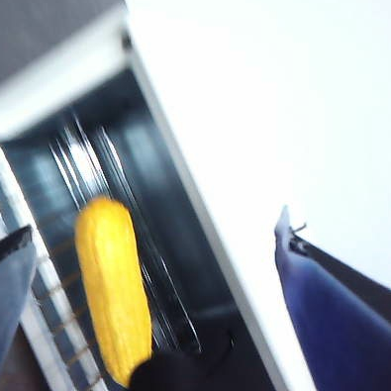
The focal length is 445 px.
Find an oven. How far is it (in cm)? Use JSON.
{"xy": [51, 74], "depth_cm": 31.6}
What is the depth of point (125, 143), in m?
0.483
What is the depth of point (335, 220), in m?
0.624
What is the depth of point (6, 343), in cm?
8.1
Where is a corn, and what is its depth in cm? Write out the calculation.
Pixel: (112, 282)
Opposite edges: (96, 197), (132, 372)
Apparent size = √((132 − 96)² + (372 − 197)²) = 179 px
Actual size ≈ 12.4 cm
Depth = focal length × actual size / apparent size = 445 × 12.4 / 179 = 30.8 cm
